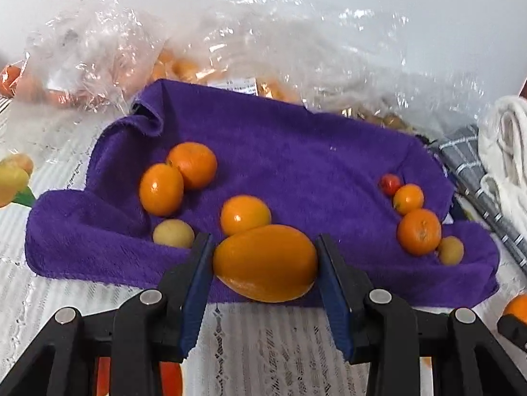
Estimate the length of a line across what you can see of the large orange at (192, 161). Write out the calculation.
Real size ≈ 3.8 cm
Endpoints: (180, 143), (208, 184)
Size in pixels = √((208 − 180)² + (184 − 143)²) = 50 px
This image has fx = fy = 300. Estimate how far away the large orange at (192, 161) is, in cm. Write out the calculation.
Depth = focal length × real size ÷ size in pixels = 300 × 3.8 ÷ 50 = 22.8 cm
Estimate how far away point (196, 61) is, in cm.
30.9
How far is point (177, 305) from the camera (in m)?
0.07
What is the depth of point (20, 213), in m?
0.16
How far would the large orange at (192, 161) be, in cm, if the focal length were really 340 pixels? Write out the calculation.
Depth = focal length × real size ÷ size in pixels = 340 × 3.8 ÷ 50 = 25.8 cm
